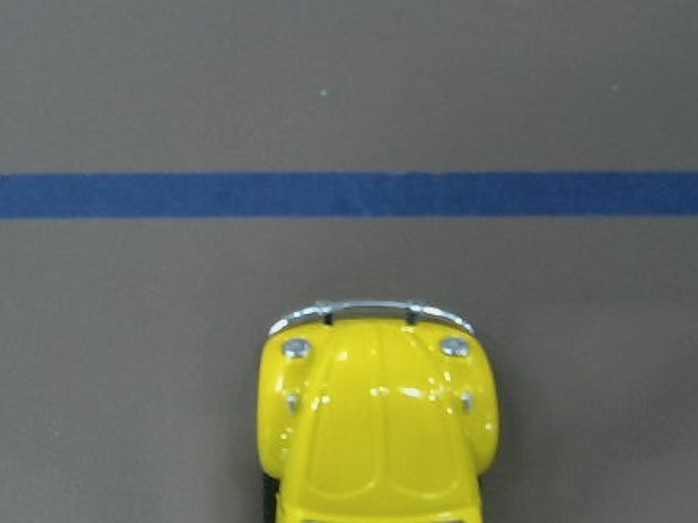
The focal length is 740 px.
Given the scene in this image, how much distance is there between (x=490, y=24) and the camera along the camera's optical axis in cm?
16.7

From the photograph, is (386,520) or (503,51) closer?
(386,520)

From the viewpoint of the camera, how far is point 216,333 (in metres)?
0.162

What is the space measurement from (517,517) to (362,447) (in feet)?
0.174

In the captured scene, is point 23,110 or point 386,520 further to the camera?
point 23,110

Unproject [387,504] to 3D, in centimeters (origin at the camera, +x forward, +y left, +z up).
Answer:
(13.6, -0.7, -4.4)

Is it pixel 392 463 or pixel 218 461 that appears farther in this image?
pixel 218 461

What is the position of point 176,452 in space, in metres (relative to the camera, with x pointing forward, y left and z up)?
(0.162, 0.038, -0.042)

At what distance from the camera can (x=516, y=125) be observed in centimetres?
16.7

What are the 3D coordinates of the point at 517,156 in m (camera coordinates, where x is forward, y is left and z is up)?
(0.167, -0.037, 0.024)

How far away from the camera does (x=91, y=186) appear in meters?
0.160

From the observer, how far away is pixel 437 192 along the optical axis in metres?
0.165

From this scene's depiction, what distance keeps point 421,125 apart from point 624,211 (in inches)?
1.92

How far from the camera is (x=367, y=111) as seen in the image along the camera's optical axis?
0.164m

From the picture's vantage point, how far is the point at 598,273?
16.9 cm

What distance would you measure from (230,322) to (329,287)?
0.076ft

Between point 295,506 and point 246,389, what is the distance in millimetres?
34

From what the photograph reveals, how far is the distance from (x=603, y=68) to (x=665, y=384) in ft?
0.235

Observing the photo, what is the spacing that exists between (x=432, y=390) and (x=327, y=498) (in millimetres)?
28

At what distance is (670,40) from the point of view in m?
0.170

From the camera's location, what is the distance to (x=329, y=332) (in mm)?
149
